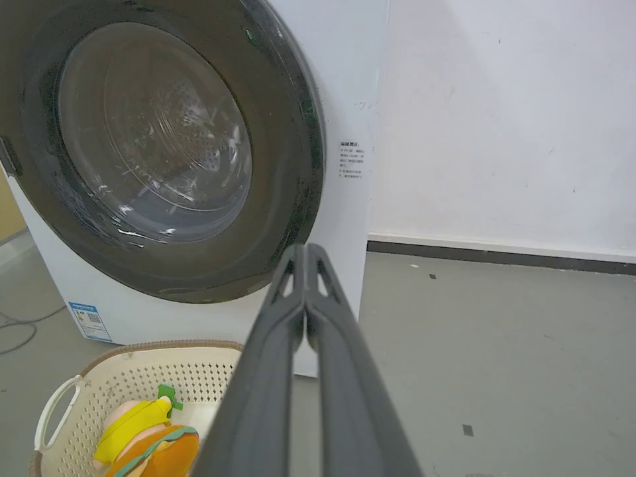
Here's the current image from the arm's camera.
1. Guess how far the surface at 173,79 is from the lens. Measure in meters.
0.418m
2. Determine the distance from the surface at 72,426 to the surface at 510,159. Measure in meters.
1.072m
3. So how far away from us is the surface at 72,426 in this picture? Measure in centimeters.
44.7cm
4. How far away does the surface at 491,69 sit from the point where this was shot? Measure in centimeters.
75.9cm
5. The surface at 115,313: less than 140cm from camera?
yes
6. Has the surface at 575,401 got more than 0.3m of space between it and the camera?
yes
